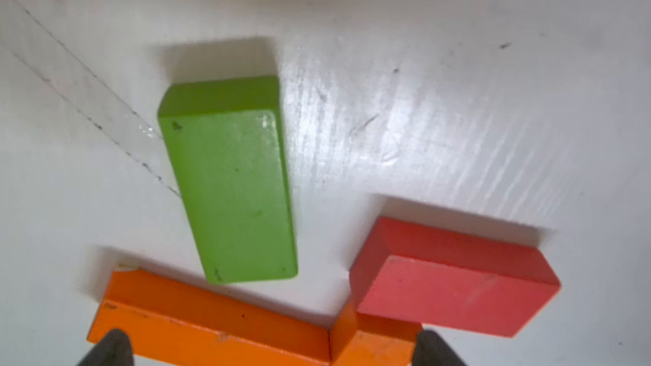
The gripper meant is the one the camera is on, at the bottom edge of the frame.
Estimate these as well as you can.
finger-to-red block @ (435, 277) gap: 58mm.
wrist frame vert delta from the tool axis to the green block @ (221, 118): 48mm up.
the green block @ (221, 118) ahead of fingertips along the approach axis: 20mm.
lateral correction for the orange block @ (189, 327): Left.
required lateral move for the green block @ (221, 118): Left.
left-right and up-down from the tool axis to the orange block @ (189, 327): 30mm left, 35mm down.
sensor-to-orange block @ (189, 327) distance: 141mm.
